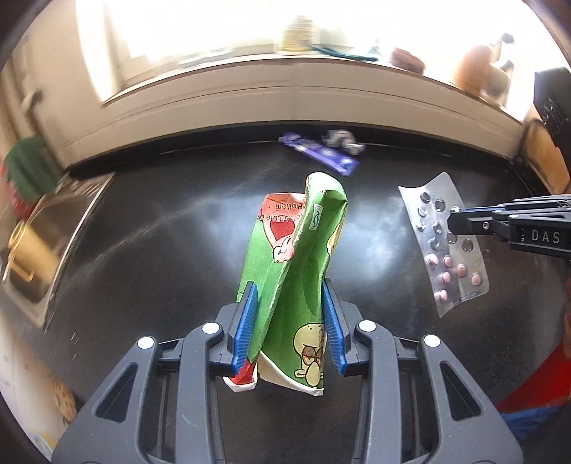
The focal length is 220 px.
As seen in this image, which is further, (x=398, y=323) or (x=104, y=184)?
(x=104, y=184)

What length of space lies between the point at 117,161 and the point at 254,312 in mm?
585

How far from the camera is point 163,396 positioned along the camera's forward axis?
0.175ft

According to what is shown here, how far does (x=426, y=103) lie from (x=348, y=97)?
17.8cm

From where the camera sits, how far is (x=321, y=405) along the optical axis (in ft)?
0.51

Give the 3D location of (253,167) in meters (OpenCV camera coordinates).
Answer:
(-0.056, -0.112, 0.369)

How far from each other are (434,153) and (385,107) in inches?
6.70

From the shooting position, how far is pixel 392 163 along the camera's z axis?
1.225ft

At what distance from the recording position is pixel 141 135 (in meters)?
0.40

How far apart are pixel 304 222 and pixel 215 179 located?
0.918 ft

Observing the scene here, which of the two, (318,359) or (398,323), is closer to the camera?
(318,359)

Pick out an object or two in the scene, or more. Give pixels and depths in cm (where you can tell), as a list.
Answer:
- crumpled green cartoon carton (296, 257): 11.9 cm
- white window sill (286, 93)
- crumpled foil ball (341, 139): 38.4 cm
- blister pack (446, 243): 13.9 cm
- sink (65, 213)
- black counter (171, 228): 28.9 cm

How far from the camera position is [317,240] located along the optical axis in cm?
12.6

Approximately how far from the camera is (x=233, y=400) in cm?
15.9

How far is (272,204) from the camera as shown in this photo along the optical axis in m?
0.15

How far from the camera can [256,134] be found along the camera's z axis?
411 millimetres

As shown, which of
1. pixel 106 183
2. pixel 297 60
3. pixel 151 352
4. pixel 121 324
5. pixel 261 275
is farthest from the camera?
pixel 106 183

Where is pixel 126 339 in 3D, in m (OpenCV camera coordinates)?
(-0.192, 0.130, 0.188)
